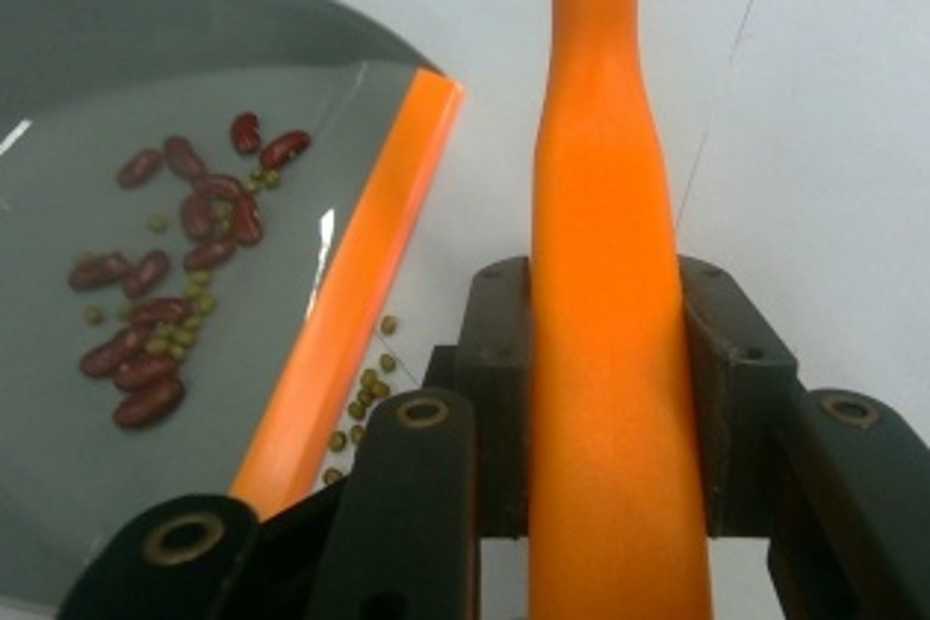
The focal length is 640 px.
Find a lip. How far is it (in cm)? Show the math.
Position in the image: (358, 267)
Edge pixels: (323, 283), (382, 309)
Size in pixels = sqrt((382 - 323)**2 + (309 - 283)**2) = 64 px
Physical size ~ 1.7 cm
Distance from the camera = focal length * physical size / size in pixels = 640 * 1.7 / 64 = 17.0 cm
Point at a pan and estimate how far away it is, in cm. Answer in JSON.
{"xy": [31, 84], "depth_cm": 20.1}
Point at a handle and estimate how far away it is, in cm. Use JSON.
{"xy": [603, 217], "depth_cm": 9.5}
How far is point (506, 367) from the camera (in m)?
0.076
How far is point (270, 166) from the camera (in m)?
0.204
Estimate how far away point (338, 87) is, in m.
0.221
